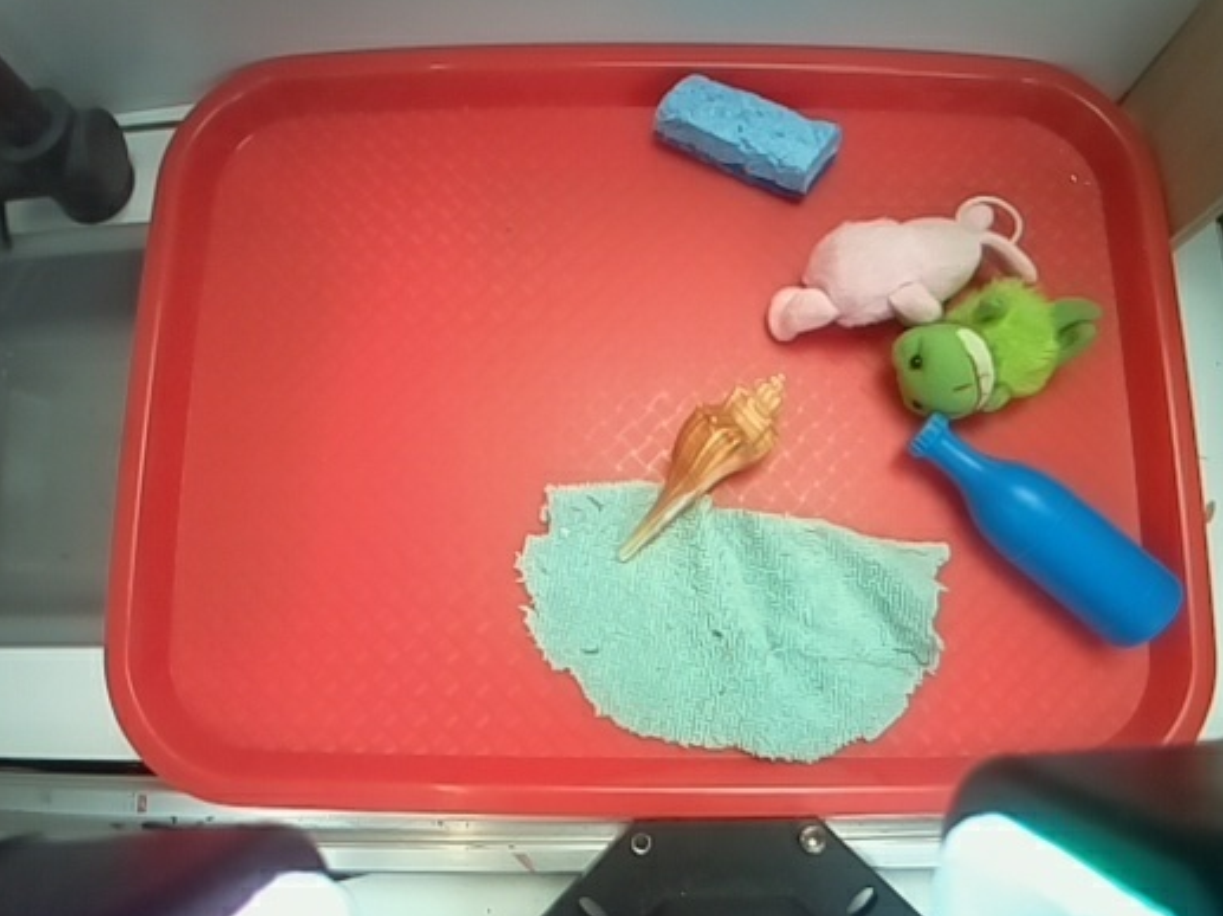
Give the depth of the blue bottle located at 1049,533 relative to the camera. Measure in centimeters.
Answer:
That's 27.3 cm.
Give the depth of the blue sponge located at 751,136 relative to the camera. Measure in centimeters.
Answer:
That's 29.9 cm.
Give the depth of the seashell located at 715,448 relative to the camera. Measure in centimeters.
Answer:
That's 27.6 cm.
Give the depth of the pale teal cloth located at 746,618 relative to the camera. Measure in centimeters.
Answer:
That's 29.3 cm.
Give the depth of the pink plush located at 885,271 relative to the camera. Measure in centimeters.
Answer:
That's 27.6 cm.
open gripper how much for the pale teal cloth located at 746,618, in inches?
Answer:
3.5 in wide.
